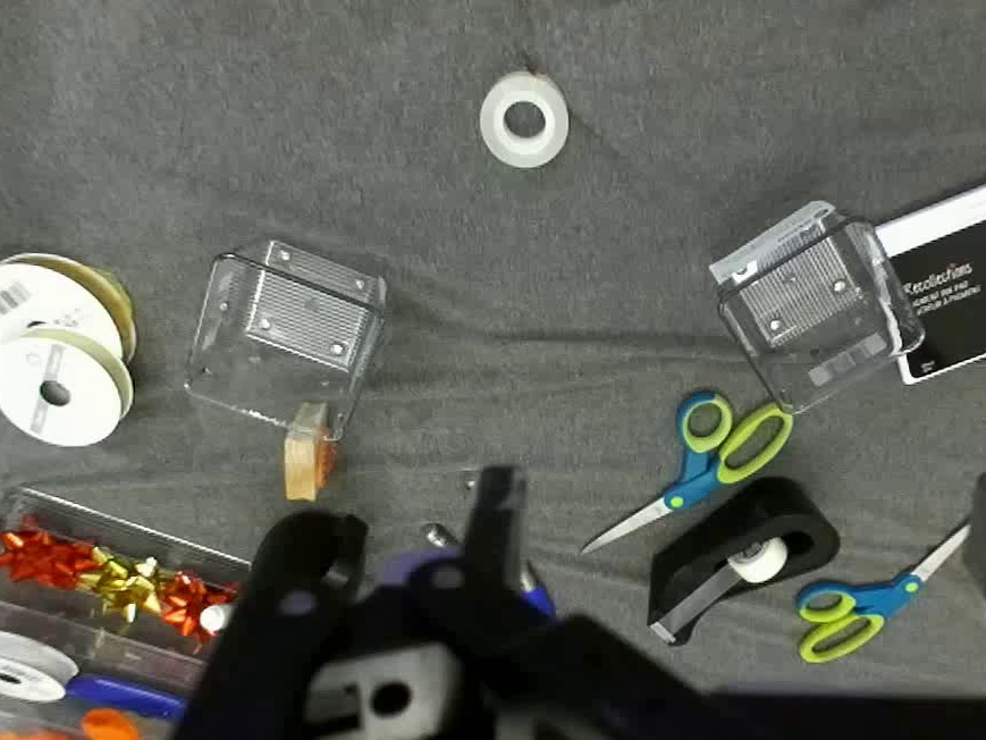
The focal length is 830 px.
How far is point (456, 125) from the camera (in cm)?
51.6
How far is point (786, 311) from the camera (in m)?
0.568
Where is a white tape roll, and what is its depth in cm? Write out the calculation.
Pixel: (523, 151)
Edge pixels: (523, 72), (523, 167)
Size in the image = 167 - 72 = 95 px
True size ≈ 5.6 cm
Distance from the camera = focal length * true size / size in the image = 830 * 5.6 / 95 = 48.9 cm
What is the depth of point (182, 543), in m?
0.668
